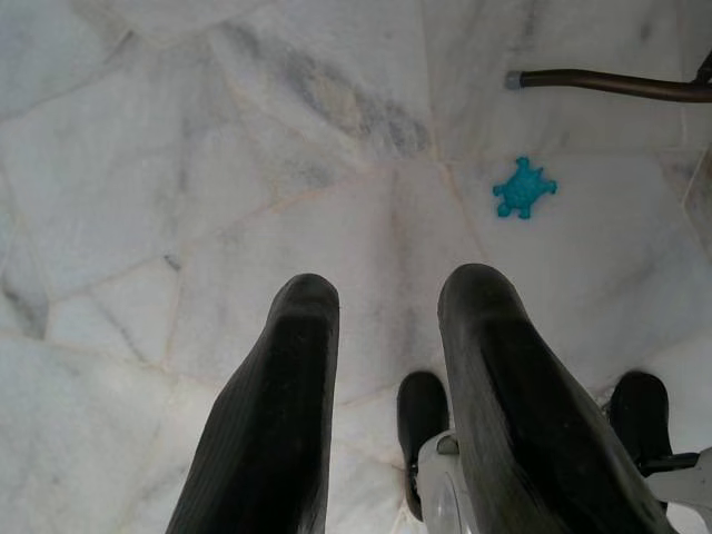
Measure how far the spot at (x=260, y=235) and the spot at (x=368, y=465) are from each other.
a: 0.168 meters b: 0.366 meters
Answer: b
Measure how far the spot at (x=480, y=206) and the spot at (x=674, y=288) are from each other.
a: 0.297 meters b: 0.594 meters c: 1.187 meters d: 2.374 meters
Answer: a
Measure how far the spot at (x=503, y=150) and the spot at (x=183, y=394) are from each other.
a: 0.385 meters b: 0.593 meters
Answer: b
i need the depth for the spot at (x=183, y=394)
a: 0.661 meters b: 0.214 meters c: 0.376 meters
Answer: a
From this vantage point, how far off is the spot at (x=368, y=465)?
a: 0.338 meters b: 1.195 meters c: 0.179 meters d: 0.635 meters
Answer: d
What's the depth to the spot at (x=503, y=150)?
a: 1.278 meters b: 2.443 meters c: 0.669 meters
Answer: c
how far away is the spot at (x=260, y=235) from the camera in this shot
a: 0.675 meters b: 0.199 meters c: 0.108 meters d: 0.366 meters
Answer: a
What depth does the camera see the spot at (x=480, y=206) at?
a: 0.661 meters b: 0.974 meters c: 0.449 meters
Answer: a
